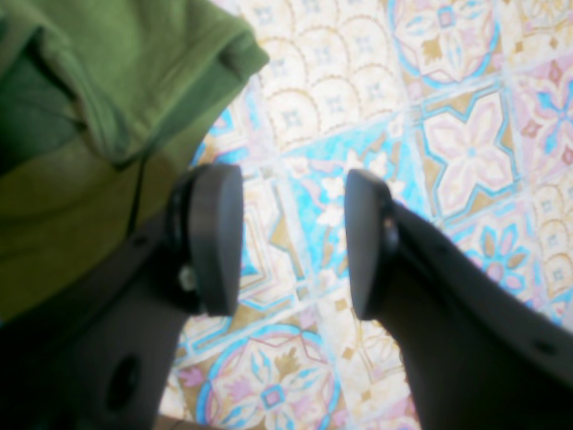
ok so point 535,269 and the t-shirt at pixel 4,141, which one is further away from the camera in this shot

In this photo, of point 535,269 and the t-shirt at pixel 4,141, the more distant one is point 535,269.

Need the farther of point 117,233 and point 348,67 from the camera.

Seen from the camera, of point 117,233 and point 348,67 the further one is point 348,67.

Measure the straight-line distance from the t-shirt at pixel 4,141 to point 348,67. Measure in mm.

The 3D distance between the t-shirt at pixel 4,141 and point 348,67 comes to 175 mm.

Tell me the distance from the camera to point 454,278. Measure in mm.

The estimated depth of point 454,278 from the camera is 68 mm.

In this picture, how far from the camera is point 389,74? Measure in mm.

From the lens, point 389,74 is about 216 mm away.

Find the depth of point 339,42. Measure in mm.

In camera coordinates, point 339,42 has a depth of 204 mm.

From where this photo was taken, how far away is point 174,71? Measure in mm.

Point 174,71 appears at a camera distance of 159 mm.

